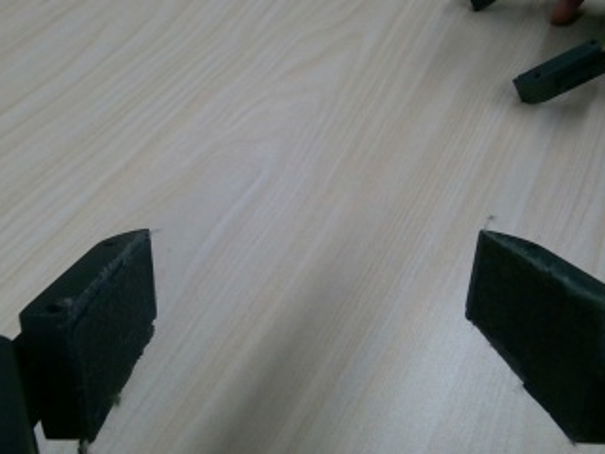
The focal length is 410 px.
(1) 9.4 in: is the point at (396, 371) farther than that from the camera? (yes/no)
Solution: No
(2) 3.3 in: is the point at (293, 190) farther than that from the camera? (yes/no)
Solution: Yes
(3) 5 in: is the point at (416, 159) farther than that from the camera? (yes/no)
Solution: Yes
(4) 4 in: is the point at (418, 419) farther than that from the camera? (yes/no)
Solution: Yes
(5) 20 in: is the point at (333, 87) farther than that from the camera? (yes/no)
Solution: No
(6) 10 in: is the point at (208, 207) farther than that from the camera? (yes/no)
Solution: No
